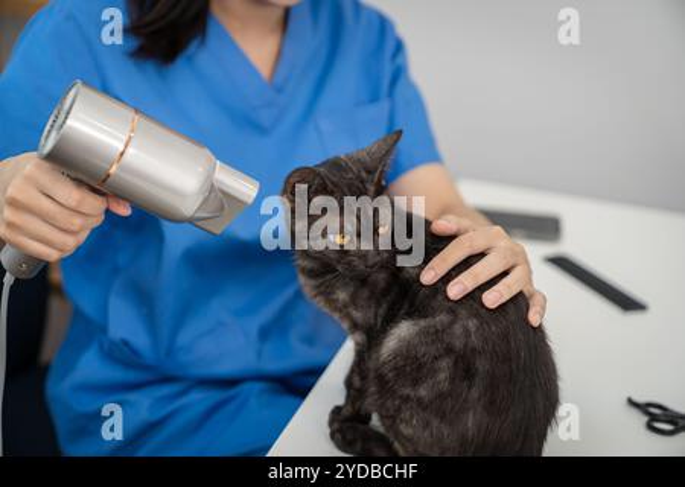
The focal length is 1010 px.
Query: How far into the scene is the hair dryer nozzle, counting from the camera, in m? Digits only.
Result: 0.897
